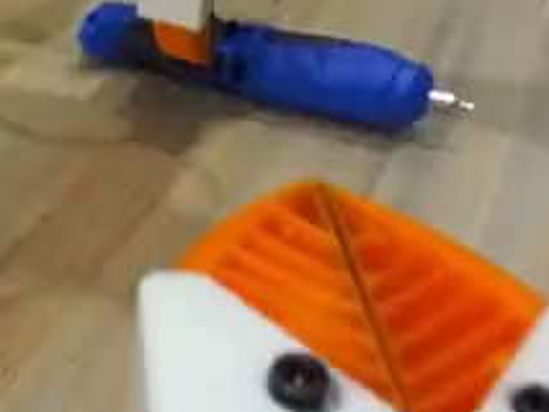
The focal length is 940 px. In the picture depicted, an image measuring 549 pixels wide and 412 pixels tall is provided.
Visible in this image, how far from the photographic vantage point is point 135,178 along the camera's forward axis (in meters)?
0.479

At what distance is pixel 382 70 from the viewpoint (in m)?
0.525

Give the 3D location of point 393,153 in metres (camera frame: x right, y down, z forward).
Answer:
(0.063, -0.030, 0.537)

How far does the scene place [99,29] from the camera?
0.545 metres

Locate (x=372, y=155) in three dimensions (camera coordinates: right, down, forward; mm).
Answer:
(52, -28, 533)

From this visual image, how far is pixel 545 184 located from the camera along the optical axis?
1.763 ft

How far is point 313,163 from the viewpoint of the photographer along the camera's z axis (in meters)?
0.517

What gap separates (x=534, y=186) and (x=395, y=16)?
7.90 inches

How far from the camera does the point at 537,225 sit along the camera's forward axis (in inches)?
19.86

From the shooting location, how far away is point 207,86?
0.558 m

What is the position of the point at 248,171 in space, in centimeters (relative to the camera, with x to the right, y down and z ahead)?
(-1.4, -1.8, 50.0)

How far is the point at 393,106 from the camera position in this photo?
52.8cm

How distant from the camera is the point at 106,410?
35.7 centimetres
